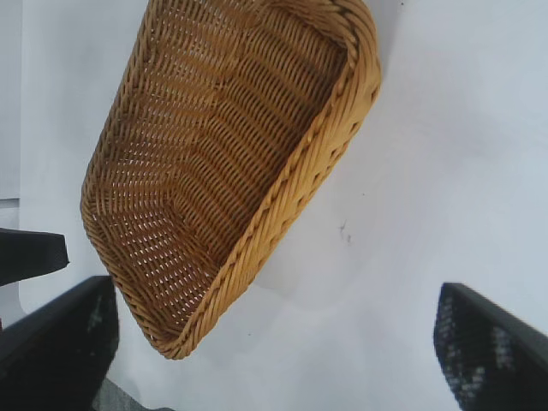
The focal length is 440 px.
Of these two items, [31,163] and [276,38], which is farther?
[31,163]

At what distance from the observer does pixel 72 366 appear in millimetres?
97

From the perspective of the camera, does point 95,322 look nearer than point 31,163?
Yes

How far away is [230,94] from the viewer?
38.0 centimetres

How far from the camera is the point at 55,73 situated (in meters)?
0.573

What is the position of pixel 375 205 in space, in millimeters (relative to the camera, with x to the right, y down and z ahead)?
(66, 5, 301)

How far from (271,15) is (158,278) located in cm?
23.5

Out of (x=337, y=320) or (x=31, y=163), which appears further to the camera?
(x=31, y=163)

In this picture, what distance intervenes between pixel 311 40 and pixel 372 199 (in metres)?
0.128

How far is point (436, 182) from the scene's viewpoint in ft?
0.905

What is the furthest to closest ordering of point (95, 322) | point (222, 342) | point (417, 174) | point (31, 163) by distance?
point (31, 163) > point (222, 342) > point (417, 174) > point (95, 322)

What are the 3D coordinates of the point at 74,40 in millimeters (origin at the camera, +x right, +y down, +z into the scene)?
(-251, -194, 537)

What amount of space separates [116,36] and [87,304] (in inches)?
17.83

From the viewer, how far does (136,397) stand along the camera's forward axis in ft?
1.674

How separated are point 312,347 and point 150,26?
0.277 meters

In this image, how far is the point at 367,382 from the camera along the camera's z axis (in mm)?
321

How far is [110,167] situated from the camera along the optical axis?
0.387m

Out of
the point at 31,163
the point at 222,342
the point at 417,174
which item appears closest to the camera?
the point at 417,174

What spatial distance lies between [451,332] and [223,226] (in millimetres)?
299

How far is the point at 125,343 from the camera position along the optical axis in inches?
20.43

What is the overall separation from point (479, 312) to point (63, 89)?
23.10 inches

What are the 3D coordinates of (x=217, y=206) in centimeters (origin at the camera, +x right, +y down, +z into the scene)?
(-5.7, 0.8, 39.9)

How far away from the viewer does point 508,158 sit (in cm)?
25.3
